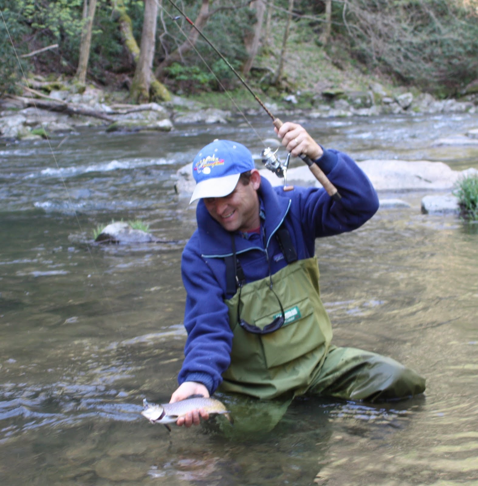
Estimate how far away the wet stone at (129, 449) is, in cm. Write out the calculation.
Endpoints: (108, 450), (147, 448)
Real size ≈ 17.2 cm
Size in pixels = √((147 - 108)² + (450 - 448)²) = 39 px
Focal length ≈ 600 px
Depth = focal length · real size / size in pixels = 600 · 17.2 / 39 = 264.6 cm
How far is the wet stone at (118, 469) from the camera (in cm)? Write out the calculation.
Endpoints: (96, 463), (146, 474)
Real size ≈ 21.0 cm
Size in pixels = √((146 - 96)² + (474 - 463)²) = 51 px
Depth = focal length · real size / size in pixels = 600 · 21.0 / 51 = 247.1 cm
